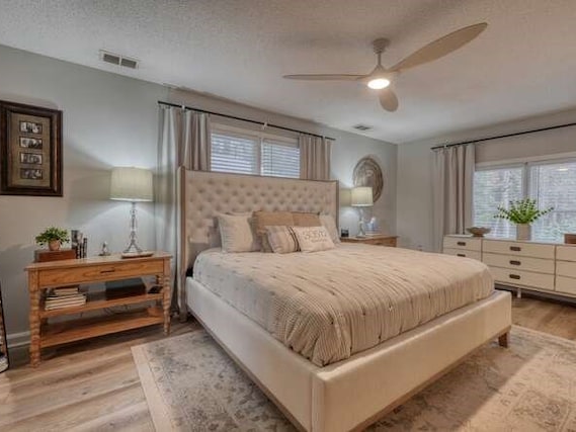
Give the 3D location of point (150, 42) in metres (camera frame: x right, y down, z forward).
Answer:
(-1.12, -1.40, 2.33)

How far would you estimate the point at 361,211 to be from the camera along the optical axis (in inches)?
201

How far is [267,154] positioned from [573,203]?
4113 mm

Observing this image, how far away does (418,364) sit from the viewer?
1569mm

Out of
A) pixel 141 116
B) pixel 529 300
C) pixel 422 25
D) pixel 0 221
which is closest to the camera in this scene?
pixel 422 25

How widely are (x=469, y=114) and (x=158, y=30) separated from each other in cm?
388

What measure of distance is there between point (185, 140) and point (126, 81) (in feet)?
2.57

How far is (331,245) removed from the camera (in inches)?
124

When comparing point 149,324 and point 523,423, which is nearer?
point 523,423

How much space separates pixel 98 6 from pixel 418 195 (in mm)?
5114

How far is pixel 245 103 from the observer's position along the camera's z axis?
362cm

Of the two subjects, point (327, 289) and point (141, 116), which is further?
point (141, 116)

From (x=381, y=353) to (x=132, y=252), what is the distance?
8.02ft

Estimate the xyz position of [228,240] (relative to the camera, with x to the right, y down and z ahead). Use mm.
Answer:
(-611, 251, 2936)

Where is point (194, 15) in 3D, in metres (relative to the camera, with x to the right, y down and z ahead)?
(-0.65, -1.39, 1.99)

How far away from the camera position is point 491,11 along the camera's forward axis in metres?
1.88

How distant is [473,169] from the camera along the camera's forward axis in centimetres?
446

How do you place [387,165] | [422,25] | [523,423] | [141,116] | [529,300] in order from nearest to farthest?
[523,423] < [422,25] < [141,116] < [529,300] < [387,165]

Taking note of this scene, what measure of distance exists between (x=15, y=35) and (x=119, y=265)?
1975mm

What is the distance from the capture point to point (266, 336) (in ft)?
5.15

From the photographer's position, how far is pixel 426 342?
5.28 ft

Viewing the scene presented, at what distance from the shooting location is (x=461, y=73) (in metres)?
2.73
